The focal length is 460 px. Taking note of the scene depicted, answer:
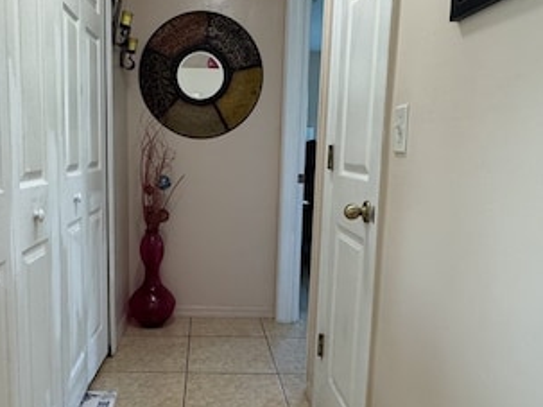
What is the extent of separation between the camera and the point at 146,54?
2.72 metres

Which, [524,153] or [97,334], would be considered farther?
[97,334]

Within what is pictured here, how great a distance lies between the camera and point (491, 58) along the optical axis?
0.87 metres

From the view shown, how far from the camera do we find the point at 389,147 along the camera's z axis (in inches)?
51.4

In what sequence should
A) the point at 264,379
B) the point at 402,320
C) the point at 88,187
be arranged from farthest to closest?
1. the point at 264,379
2. the point at 88,187
3. the point at 402,320

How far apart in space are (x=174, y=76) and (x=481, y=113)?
219 centimetres

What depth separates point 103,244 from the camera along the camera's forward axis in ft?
7.16

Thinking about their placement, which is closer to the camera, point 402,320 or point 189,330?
point 402,320

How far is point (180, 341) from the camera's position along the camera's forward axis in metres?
2.58

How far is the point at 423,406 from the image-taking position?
41.5 inches

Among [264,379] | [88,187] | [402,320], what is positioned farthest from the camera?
[264,379]

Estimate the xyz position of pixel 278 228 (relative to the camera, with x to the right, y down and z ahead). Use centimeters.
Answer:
(1, 16, 294)

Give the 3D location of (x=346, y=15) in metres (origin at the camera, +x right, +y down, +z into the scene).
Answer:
(0.24, -0.66, 1.70)

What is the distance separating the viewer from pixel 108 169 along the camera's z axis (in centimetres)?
222

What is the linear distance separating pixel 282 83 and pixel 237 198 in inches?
29.6

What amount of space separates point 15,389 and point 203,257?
1858 millimetres

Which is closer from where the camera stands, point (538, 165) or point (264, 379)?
point (538, 165)

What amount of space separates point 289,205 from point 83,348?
1500 millimetres

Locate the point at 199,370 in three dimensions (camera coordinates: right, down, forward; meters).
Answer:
(-0.38, 0.84, 2.24)

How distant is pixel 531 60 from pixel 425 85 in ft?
1.16

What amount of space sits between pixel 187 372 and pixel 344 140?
1363 millimetres

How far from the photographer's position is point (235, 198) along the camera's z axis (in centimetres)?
294

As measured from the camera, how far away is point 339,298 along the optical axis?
1.69m
